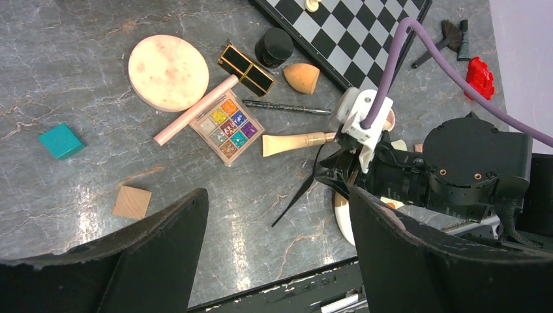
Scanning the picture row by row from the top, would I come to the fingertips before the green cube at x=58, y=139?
no
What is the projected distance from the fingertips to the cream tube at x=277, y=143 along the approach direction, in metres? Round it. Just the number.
0.18
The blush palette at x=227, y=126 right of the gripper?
no
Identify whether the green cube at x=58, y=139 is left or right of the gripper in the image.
left
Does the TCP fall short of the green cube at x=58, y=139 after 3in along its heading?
yes
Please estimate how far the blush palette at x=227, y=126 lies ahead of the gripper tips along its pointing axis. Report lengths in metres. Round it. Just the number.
0.18
